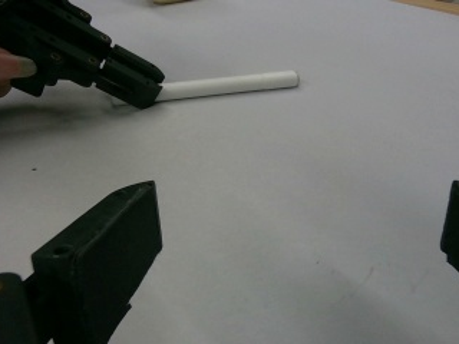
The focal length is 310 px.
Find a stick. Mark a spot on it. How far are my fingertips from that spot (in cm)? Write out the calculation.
Where the fingertips would meet: at (298, 189), depth ≈ 11.2 cm
Stick: at (228, 83), depth ≈ 24.2 cm
Ahead = object depth − fingertip depth = 24.2 − 11.2 = 13.0 cm
Right of the fingertips ≈ -4.3 cm
Down from the fingertips ≈ -7.5 cm
Straight-line distance = √(ahead² + right² + down²) = √(13.0² + (-4.3)² + (-7.5)²) = 15.6 cm
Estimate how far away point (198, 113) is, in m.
0.229
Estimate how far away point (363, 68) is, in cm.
26.3
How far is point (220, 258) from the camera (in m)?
0.148
